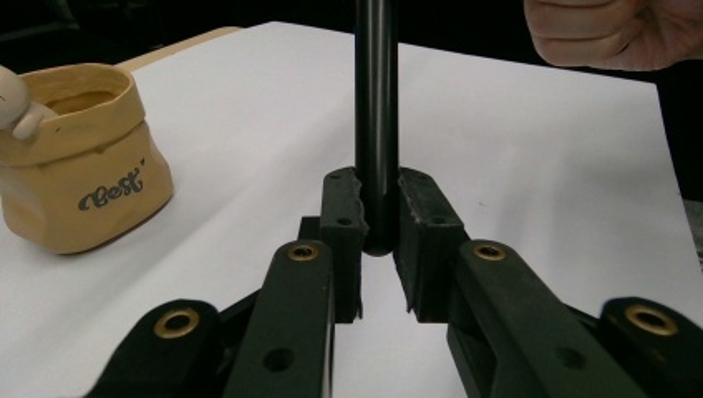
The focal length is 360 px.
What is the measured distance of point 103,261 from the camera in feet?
0.649

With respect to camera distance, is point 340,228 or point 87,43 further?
point 87,43

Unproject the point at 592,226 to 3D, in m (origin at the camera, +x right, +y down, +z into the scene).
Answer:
(0.154, 0.017, 0.228)

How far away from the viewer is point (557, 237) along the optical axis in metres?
0.220

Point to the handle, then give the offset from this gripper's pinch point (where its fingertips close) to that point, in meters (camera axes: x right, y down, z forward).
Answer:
(375, 125), offset (-0.004, -0.021, -0.018)

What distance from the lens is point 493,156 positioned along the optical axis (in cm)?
28.4

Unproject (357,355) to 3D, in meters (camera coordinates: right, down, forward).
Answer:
(0.003, 0.070, 0.161)

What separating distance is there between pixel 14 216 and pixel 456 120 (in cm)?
31.6

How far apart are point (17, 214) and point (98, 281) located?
52mm

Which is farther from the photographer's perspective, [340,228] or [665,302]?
[665,302]

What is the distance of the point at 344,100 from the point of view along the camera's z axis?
353 mm

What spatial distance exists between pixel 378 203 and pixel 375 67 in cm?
3.6

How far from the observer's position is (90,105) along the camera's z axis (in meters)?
0.217

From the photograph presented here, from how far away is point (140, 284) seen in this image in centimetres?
18.7

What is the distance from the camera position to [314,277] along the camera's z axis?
0.066 meters

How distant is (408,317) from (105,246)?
175 mm

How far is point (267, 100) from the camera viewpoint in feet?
1.147

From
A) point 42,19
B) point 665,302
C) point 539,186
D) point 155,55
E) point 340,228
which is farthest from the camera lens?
point 42,19

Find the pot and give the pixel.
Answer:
[82, 156]
